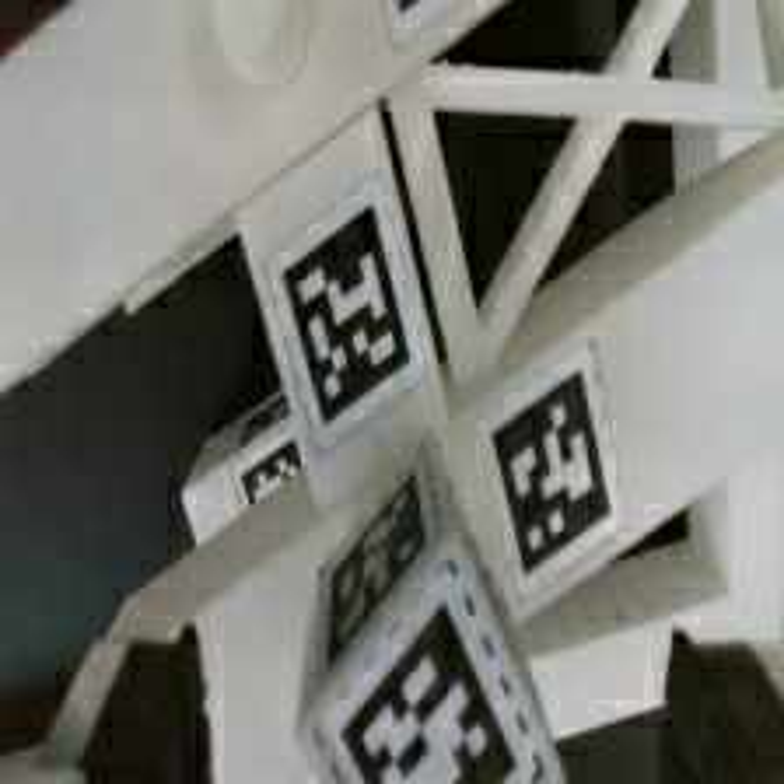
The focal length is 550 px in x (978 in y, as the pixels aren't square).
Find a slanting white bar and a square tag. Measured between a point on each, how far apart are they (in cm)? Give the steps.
Slanting white bar: pixel (477, 92), depth: about 11.4 cm
Square tag: pixel (551, 460), depth: about 11.7 cm
Offset in the image plane: about 4.6 cm
Depth offset = 11.7 - 11.4 = 0.3 cm
Distance = sqrt(offset in the image plane^2 + depth offset^2) = sqrt(4.6^2 + 0.3^2) = 4.6 cm
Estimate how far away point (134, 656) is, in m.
0.077
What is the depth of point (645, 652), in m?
0.198
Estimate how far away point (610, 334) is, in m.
0.114
